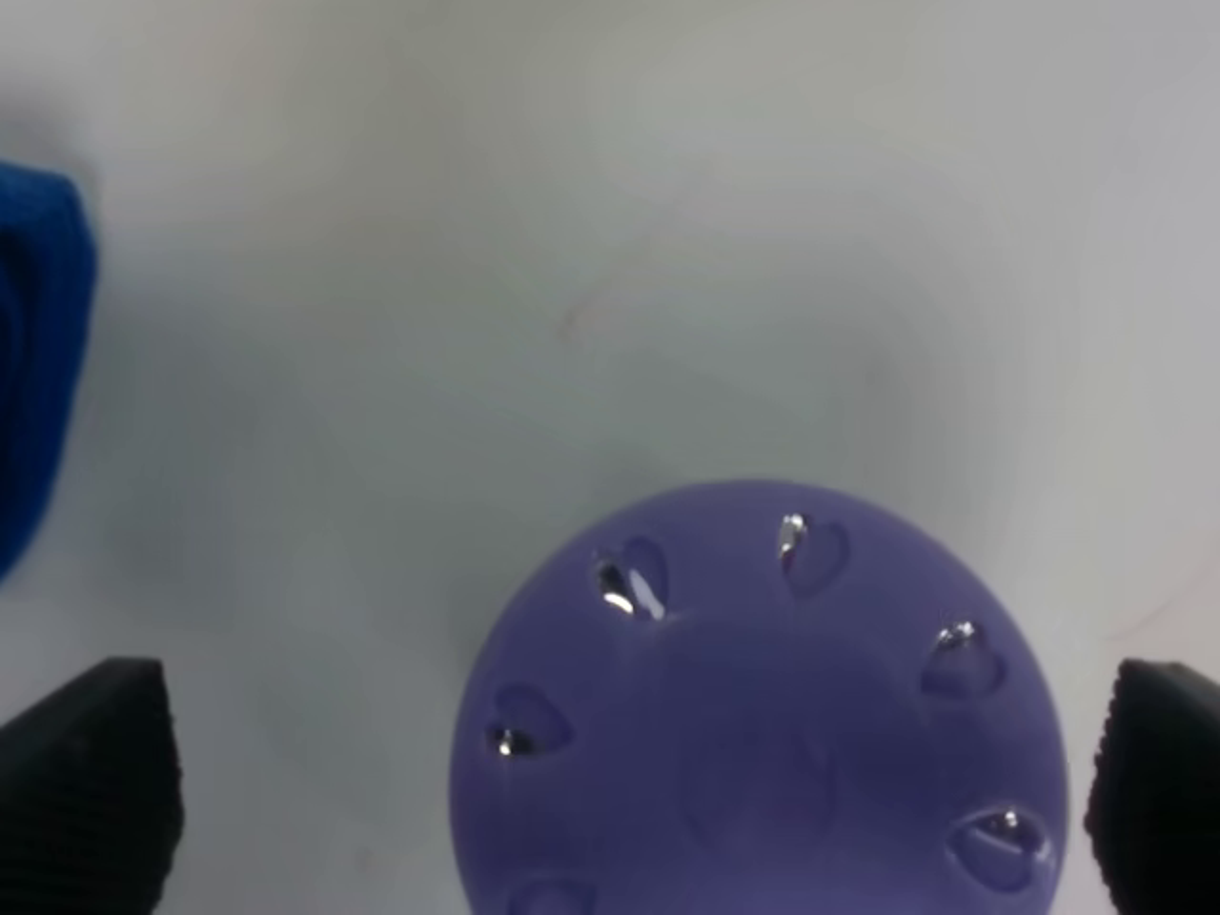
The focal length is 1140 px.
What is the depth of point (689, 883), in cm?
13.4
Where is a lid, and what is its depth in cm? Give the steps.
Pixel: (763, 706)
Opposite edges: (462, 697), (1051, 697)
Size in the image = 1051 - 462 = 589 px
True size ~ 7.0 cm
Depth = focal length * true size / size in the image = 1140 * 7.0 / 589 = 13.5 cm
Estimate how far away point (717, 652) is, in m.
0.14
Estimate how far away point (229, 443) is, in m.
0.19
